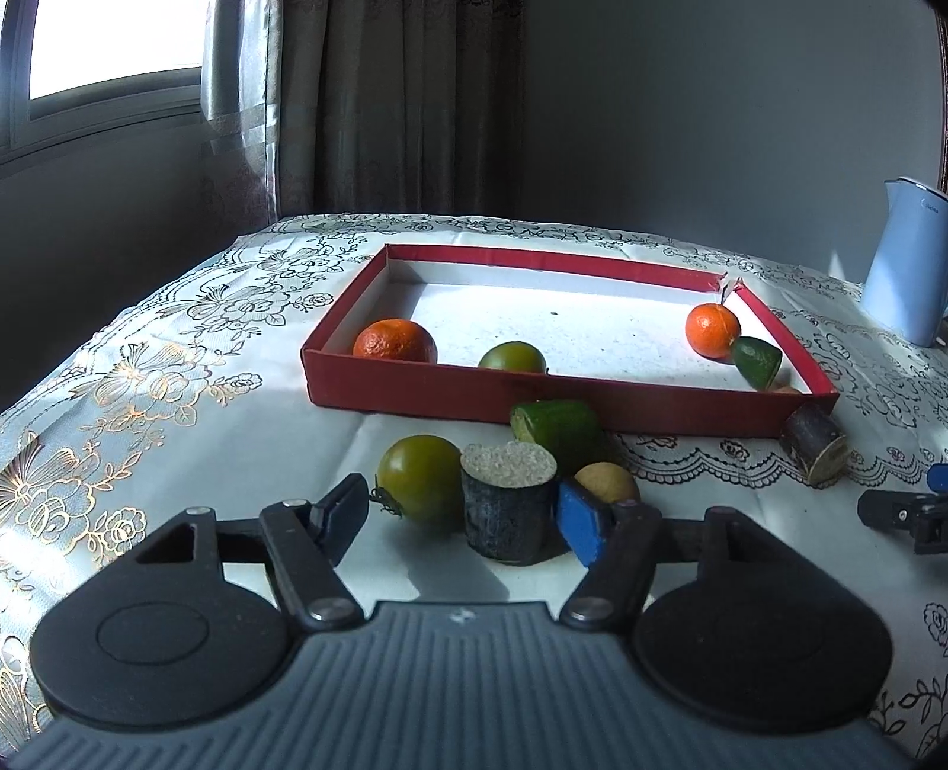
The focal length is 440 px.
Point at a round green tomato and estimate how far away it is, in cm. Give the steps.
Location: (419, 471)
Endpoints: (418, 435), (418, 523)
Size in pixels = 523 - 435 = 88 px
Real size ≈ 3.2 cm
Depth = focal length × real size / size in pixels = 440 × 3.2 / 88 = 16.0 cm
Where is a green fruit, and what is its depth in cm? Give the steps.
Location: (511, 356)
Endpoints: (485, 354), (544, 358)
Size in pixels = √((544 - 485)² + (358 - 354)²) = 59 px
Real size ≈ 3.0 cm
Depth = focal length × real size / size in pixels = 440 × 3.0 / 59 = 22.4 cm
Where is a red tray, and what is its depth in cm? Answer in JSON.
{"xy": [466, 282], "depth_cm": 36.4}
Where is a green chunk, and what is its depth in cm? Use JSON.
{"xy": [567, 429], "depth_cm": 17.4}
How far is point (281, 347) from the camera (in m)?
0.28
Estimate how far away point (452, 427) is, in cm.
21.6
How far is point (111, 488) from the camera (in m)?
0.16
